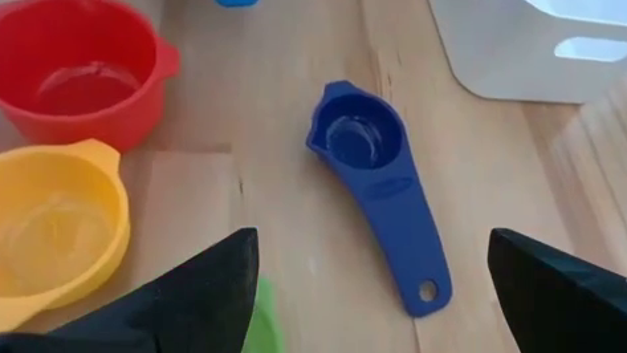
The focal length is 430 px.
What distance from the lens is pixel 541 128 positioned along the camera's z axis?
302mm

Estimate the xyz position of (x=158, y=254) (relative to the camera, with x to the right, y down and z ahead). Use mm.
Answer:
(-74, 37, 210)

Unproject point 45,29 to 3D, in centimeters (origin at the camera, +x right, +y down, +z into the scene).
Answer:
(-13.3, -7.3, 22.0)

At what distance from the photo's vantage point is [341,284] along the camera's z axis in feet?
0.722

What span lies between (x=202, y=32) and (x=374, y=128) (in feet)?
0.425

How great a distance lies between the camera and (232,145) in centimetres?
24.6

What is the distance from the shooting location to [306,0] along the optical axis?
317mm

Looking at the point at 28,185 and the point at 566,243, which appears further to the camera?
the point at 566,243

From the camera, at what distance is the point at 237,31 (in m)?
0.289

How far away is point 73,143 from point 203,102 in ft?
0.266

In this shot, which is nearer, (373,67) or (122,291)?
(122,291)

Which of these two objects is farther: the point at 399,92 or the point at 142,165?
the point at 399,92

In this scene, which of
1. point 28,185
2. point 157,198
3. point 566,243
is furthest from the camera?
point 566,243

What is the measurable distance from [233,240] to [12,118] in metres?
0.147

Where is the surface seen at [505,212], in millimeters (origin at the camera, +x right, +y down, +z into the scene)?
(120, 23, 261)

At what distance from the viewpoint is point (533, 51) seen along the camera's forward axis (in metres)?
0.257

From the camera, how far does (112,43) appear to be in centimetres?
23.2

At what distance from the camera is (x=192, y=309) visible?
6.9cm

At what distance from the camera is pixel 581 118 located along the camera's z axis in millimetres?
316

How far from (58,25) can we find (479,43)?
24.4 cm

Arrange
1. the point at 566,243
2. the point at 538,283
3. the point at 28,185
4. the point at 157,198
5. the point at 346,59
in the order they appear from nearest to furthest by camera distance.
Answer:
the point at 538,283 → the point at 28,185 → the point at 157,198 → the point at 566,243 → the point at 346,59

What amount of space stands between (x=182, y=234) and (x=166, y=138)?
0.057m

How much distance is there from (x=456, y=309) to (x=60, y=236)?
7.71 inches
